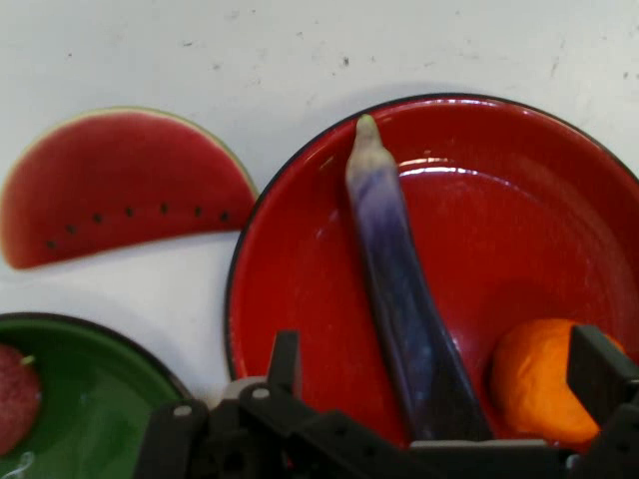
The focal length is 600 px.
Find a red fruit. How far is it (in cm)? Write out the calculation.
Location: (15, 394)
Endpoints: (20, 352), (20, 440)
Apparent size = 440 - 352 = 88 px
Real size: about 4.4 cm
Distance = focal length * real size / apparent size = 600 * 4.4 / 88 = 30.0 cm
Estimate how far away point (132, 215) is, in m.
0.349
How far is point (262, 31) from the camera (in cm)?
39.7
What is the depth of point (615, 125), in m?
0.377
